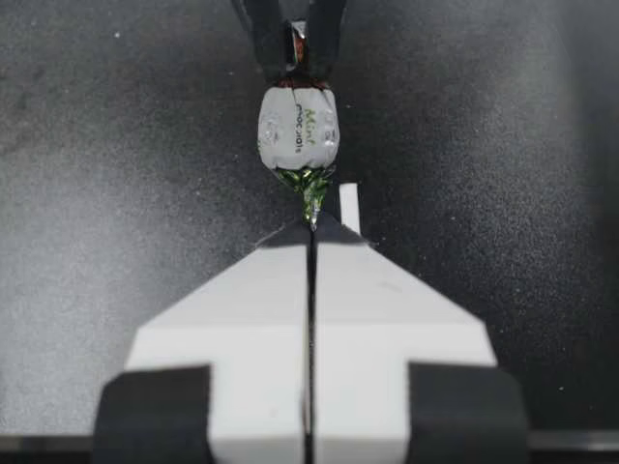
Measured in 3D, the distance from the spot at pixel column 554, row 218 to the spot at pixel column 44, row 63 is 311 mm.
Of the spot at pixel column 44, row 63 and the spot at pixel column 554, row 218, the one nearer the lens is the spot at pixel column 554, row 218.
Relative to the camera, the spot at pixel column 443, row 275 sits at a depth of 314 mm.
